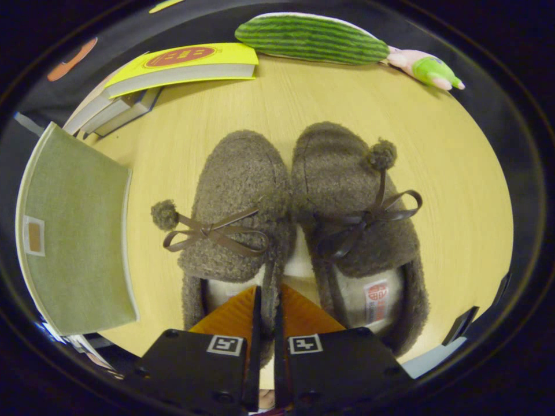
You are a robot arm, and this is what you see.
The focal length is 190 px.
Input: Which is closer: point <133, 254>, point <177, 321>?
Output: point <177, 321>
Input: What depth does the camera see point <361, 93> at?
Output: 21.5 cm
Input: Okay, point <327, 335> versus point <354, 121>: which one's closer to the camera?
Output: point <327, 335>
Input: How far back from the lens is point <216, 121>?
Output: 22.7 cm
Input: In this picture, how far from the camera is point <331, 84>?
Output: 22.5 cm
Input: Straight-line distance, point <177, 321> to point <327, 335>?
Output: 19.6 cm
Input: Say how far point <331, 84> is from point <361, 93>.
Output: 4.9 cm
